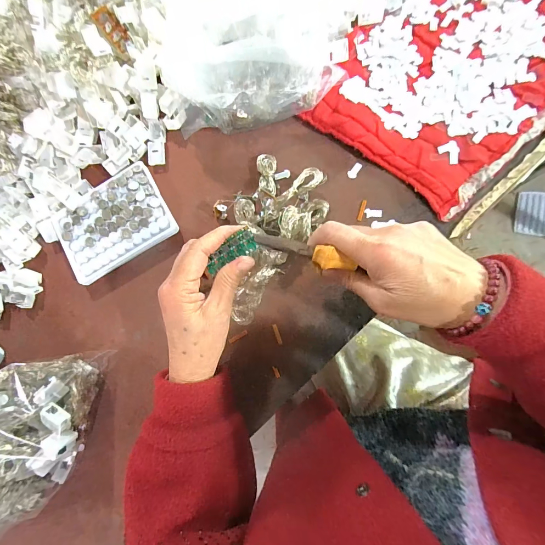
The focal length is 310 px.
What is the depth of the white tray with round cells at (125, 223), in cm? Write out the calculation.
Endpoints: (64, 252), (161, 194)
Physical size: about 13.2 cm
Apparent size = sqrt((161 - 64)^2 + (252 - 194)^2) = 113 px
Distance from the camera = focal length * physical size / apparent size = 310 * 13.2 / 113 = 36.2 cm
